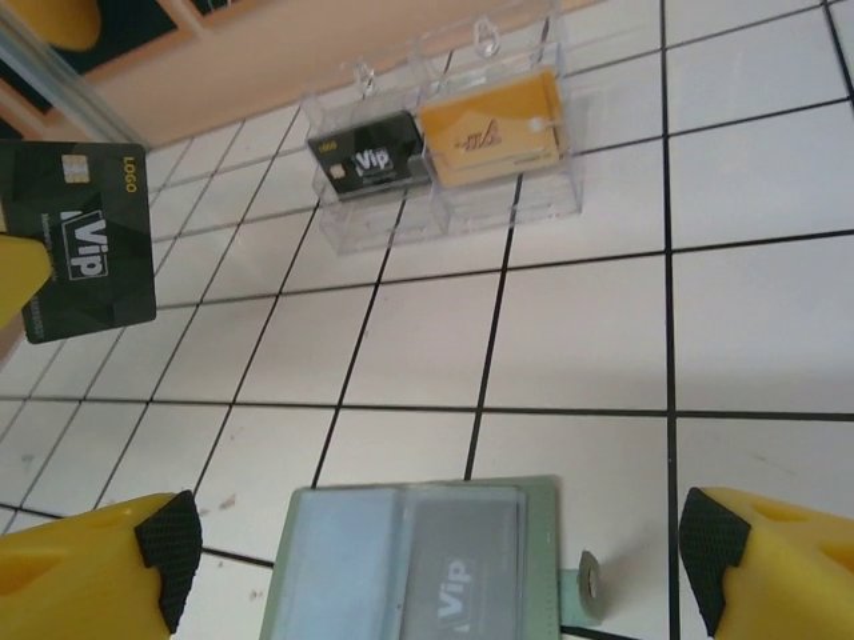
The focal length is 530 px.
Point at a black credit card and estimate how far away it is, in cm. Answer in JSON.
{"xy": [75, 196], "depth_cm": 21.5}
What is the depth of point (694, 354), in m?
0.26
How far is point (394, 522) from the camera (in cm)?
27.6
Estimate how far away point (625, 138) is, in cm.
36.4
